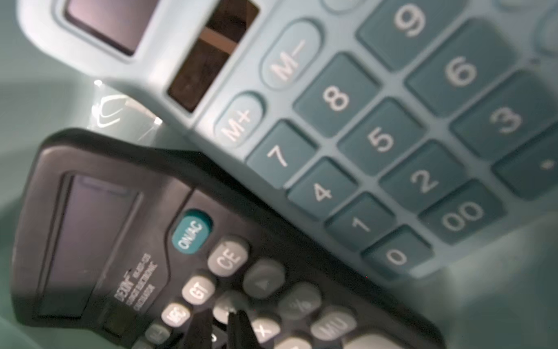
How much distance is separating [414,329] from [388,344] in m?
0.010

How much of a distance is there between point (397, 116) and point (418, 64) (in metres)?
0.012

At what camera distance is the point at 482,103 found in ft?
0.239

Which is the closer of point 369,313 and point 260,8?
point 260,8

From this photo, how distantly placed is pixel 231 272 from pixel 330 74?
0.206ft

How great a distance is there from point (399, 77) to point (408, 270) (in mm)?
60

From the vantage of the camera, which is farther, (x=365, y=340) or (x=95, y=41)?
(x=365, y=340)

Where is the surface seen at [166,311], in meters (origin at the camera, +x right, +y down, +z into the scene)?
(-0.044, 0.049, 0.100)

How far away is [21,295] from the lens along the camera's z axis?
87mm

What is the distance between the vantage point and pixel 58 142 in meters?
0.064

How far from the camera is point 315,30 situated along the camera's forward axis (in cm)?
6.5

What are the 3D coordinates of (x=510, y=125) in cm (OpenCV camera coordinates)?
(5.1, -1.1, 7.5)

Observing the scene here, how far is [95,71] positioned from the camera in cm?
6.6

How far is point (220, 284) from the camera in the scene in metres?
0.095

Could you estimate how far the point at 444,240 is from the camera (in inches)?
3.73

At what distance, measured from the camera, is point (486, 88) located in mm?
71
